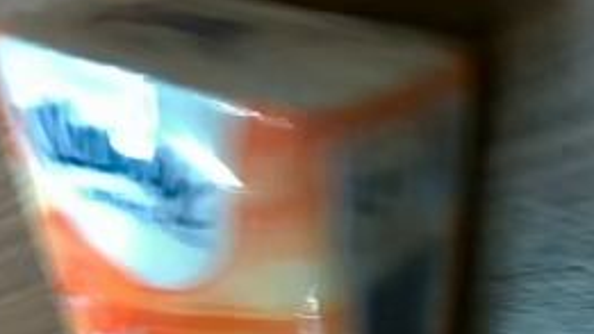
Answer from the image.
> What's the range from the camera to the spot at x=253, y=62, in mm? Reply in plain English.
About 72 mm from the camera.
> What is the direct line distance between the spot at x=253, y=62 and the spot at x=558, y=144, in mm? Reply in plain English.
Straight line: 32 mm.
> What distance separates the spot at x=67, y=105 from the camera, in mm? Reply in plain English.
That's 80 mm.
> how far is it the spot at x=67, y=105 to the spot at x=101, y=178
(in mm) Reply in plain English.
approx 8 mm
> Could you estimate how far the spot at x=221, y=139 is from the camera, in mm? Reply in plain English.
About 67 mm.
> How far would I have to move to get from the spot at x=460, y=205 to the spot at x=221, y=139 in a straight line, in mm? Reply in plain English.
It's about 31 mm.
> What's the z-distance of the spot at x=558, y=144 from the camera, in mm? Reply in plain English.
Approximately 75 mm.
